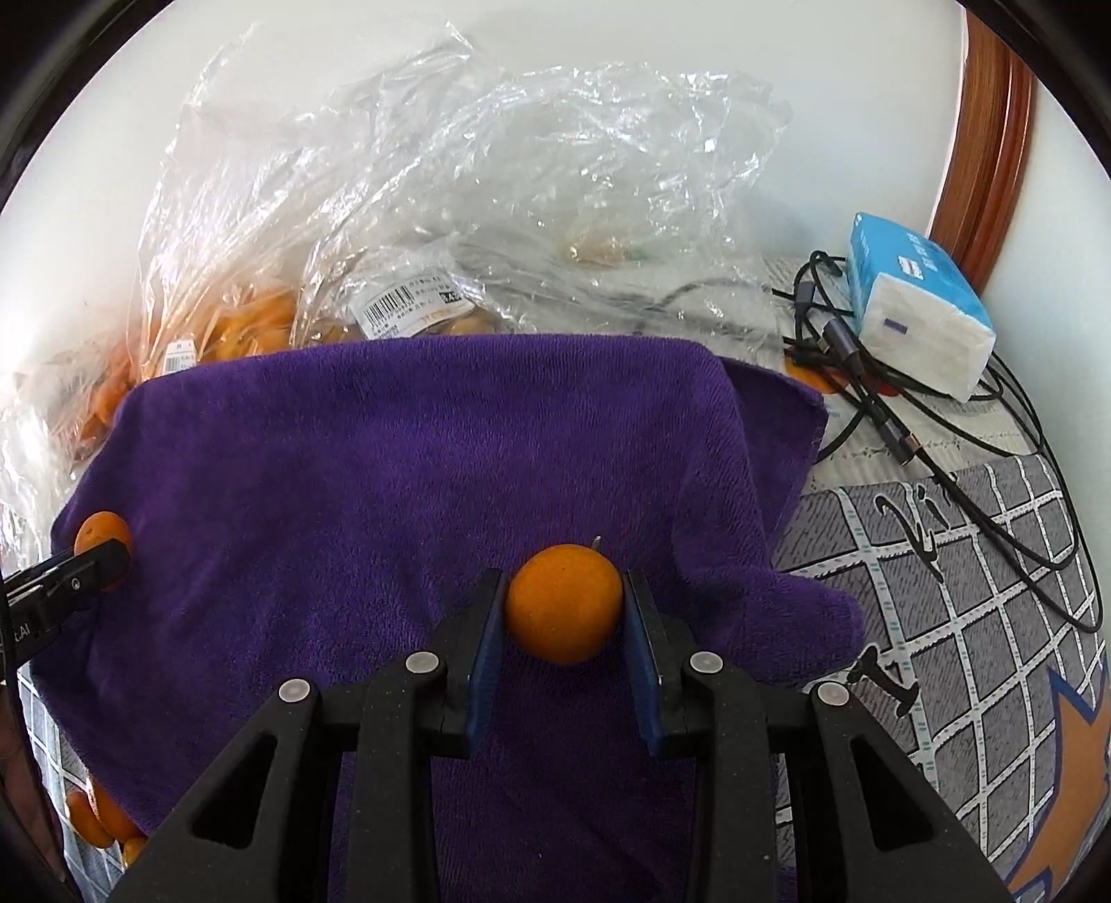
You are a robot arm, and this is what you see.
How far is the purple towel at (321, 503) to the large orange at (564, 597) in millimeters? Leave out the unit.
110
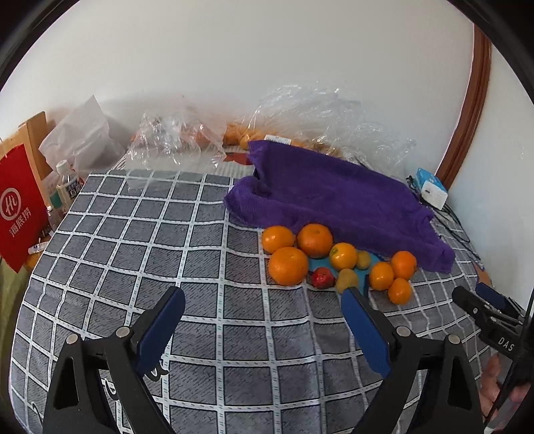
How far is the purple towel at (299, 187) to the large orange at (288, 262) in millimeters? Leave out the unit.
173
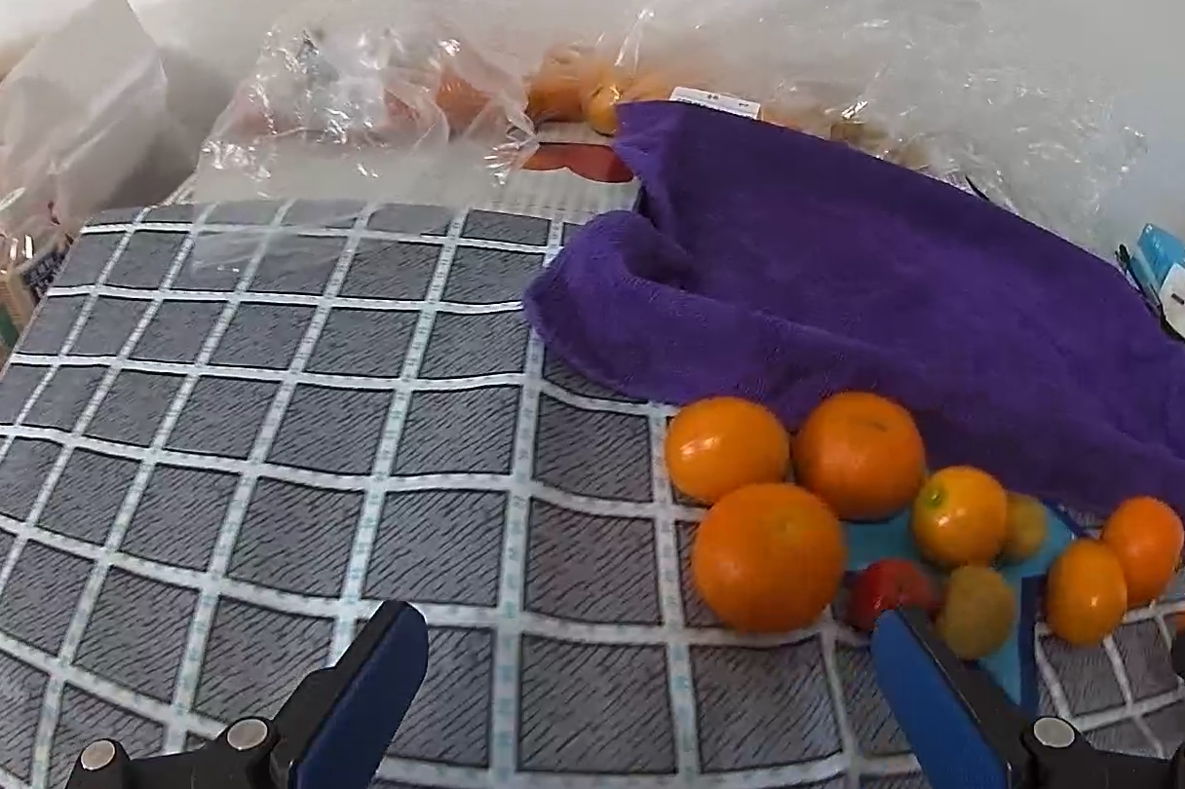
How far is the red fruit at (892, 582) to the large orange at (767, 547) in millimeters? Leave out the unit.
40
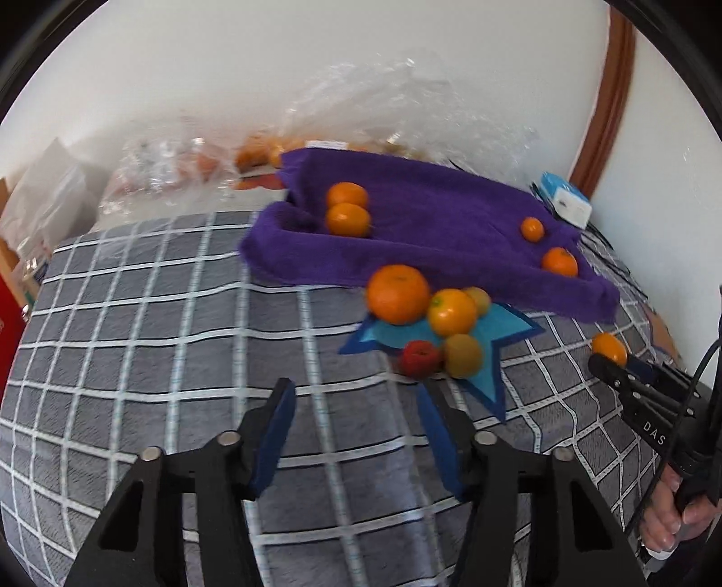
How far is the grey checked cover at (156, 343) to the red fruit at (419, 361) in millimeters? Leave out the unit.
165
